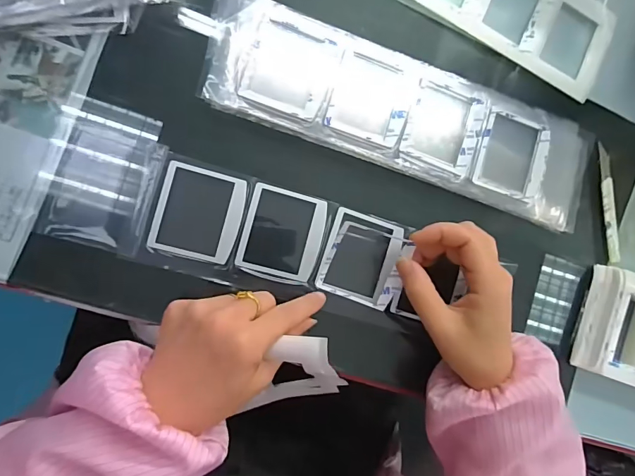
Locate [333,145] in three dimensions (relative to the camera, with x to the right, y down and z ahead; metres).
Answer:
(0.012, -0.072, 0.322)

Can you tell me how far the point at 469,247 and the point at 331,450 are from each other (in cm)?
37.2

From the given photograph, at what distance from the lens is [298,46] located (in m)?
0.312

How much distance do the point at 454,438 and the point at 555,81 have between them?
323 millimetres

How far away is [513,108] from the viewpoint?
342mm

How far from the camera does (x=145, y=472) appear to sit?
0.250m

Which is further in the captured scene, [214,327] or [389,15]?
[389,15]

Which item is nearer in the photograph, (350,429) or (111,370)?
(111,370)

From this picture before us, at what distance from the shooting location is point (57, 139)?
11.95 inches

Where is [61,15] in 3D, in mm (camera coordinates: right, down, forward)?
(-180, -157, 294)

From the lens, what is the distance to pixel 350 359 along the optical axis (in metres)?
0.419

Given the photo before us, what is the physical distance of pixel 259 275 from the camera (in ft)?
1.057

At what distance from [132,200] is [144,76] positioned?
0.098 m

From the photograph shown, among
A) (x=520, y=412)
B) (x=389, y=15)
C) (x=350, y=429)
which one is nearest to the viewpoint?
(x=520, y=412)

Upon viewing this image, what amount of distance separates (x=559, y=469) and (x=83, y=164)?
1.416ft

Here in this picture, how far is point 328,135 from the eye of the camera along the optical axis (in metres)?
0.317

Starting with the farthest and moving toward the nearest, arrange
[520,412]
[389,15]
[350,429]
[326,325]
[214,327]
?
1. [350,429]
2. [326,325]
3. [389,15]
4. [520,412]
5. [214,327]

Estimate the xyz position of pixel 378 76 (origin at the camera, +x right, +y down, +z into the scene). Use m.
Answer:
(0.048, -0.127, 0.323)

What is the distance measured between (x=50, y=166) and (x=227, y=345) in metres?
0.185

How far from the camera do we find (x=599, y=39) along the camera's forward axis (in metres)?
0.370

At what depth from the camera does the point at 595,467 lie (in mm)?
614

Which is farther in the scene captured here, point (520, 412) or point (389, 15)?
point (389, 15)

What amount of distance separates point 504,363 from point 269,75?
10.67 inches
